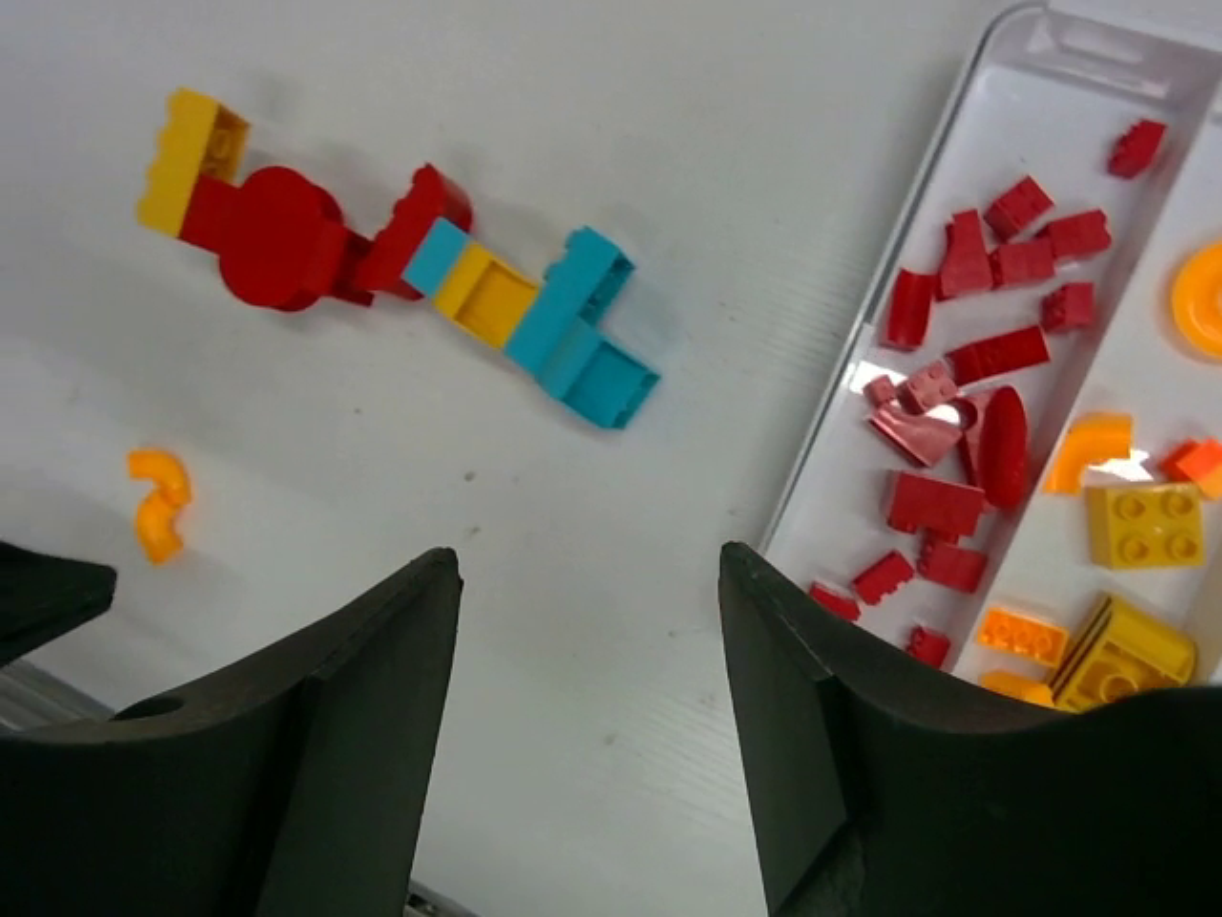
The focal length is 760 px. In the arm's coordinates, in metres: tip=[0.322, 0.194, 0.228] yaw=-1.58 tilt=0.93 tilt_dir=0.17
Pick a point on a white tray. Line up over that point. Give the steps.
White tray: at (1054, 85)
Going straight down, the gripper lands at: (709, 522)
Offset right in the image ~ 0.145 m
Offset up in the image ~ 0.176 m
Image right, in the arm's axes = (cos(yaw), sin(yaw)) = (cos(-1.58), sin(-1.58)) = (-0.009, -1.000)
Image up, in the arm's axes = (-sin(yaw), cos(yaw)) = (1.000, -0.009)
Move = offset right * image right + offset up * image up = 0.145 * (-0.009, -1.000) + 0.176 * (1.000, -0.009) = (0.175, -0.147) m
Goal = tip + move = (0.322, 0.194) + (0.175, -0.147) = (0.497, 0.047) m
Length of the move = sqrt(0.175**2 + (-0.147)**2) = 0.229 m
Already lined up (within 0.02 m)? 0.229 >= 0.02, so no
